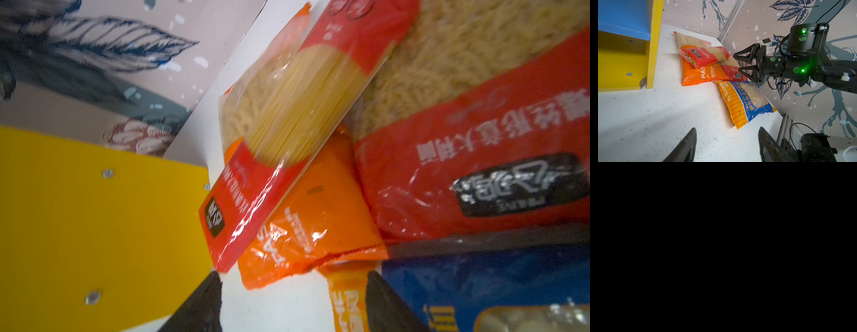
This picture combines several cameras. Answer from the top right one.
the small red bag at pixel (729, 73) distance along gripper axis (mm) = 326
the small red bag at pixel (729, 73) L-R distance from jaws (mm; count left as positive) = -18
